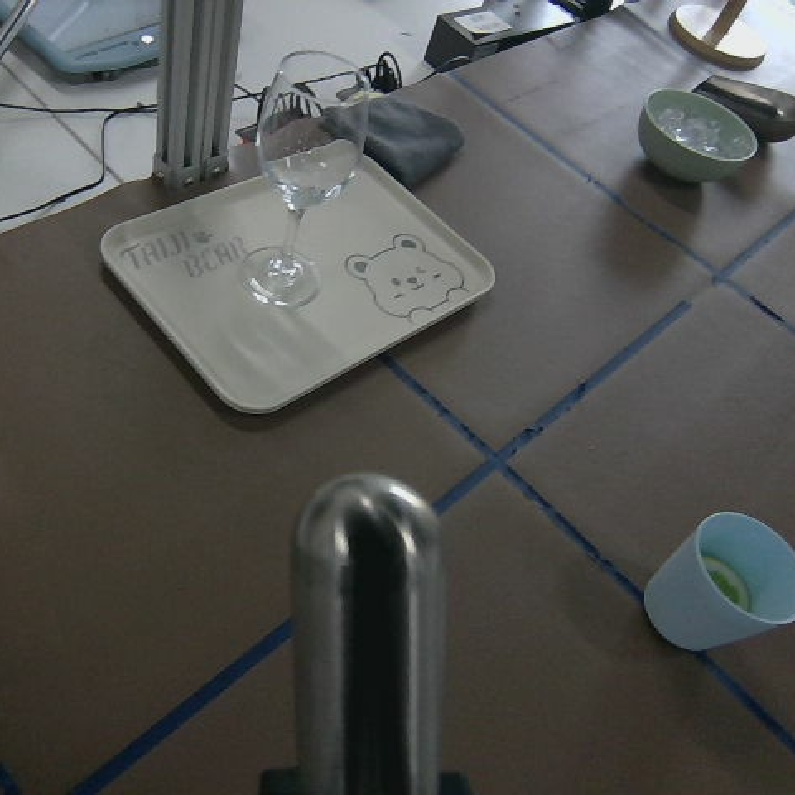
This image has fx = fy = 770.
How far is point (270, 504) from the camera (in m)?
0.474
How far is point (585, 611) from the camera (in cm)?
48.7
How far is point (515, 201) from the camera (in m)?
0.750
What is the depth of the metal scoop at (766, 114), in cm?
93.3
